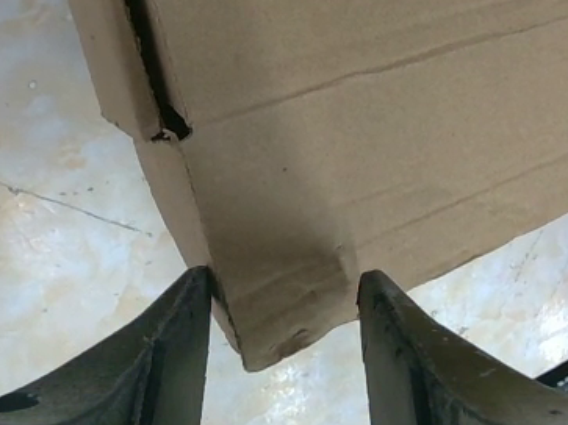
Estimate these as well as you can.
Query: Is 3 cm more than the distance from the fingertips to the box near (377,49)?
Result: no
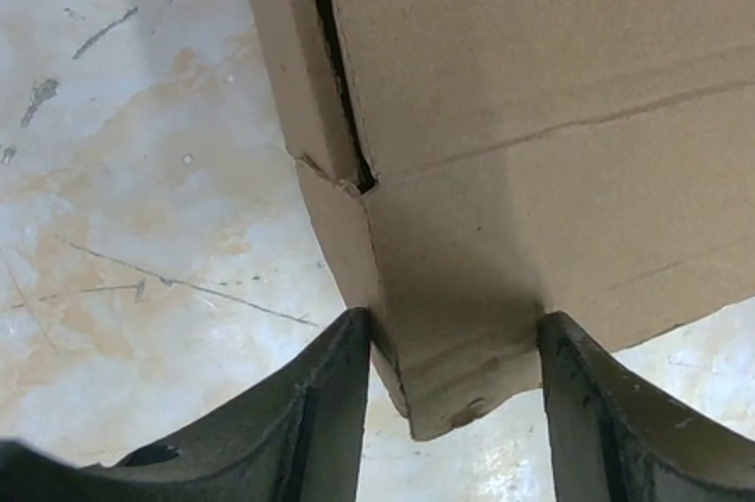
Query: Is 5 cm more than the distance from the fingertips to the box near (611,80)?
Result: no
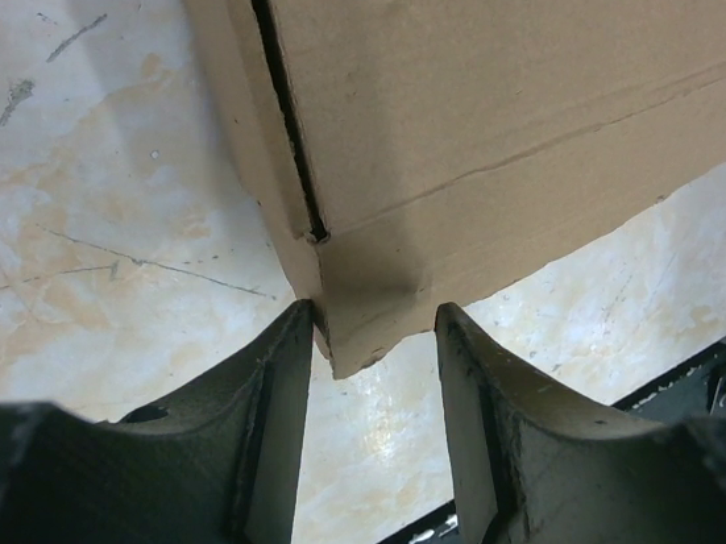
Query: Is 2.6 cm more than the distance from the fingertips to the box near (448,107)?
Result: no
